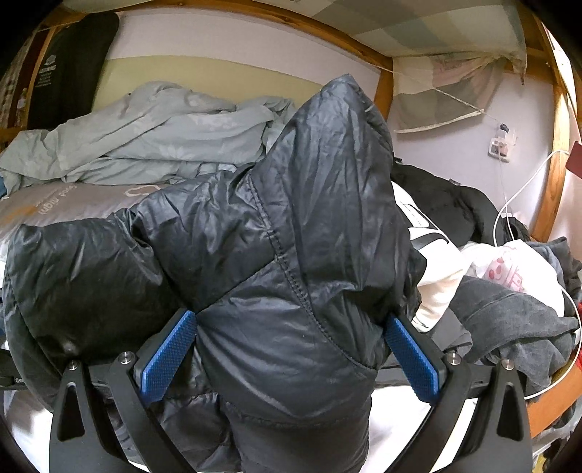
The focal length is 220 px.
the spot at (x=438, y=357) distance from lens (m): 0.065
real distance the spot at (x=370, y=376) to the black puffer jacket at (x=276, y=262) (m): 0.074
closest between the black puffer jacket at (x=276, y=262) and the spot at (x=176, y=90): black puffer jacket at (x=276, y=262)
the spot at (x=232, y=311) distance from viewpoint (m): 0.101
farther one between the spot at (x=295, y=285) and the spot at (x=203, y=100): spot at (x=203, y=100)
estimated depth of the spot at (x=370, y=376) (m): 0.092
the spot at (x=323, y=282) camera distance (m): 0.095
